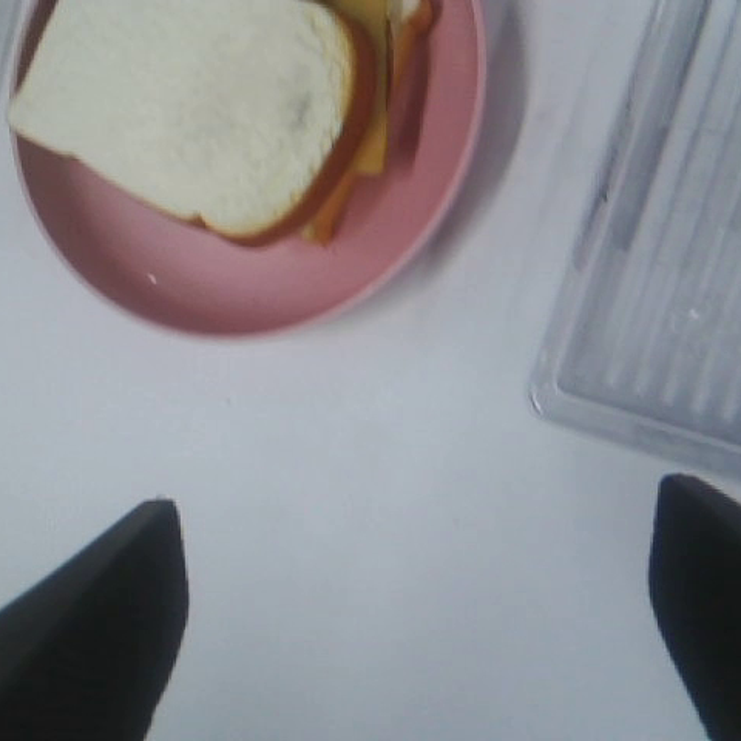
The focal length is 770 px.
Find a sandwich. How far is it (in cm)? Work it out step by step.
Location: (236, 115)
Opposite edges: (11, 123), (388, 123)
Span in the image = 388 − 11 = 377 px
Physical span ≈ 15.0 cm
Distance = focal length × physical span ÷ span in the image = 770 × 15.0 ÷ 377 = 30.6 cm
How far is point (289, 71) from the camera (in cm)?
27.4
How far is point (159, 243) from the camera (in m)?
0.34
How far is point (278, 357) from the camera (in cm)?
33.8
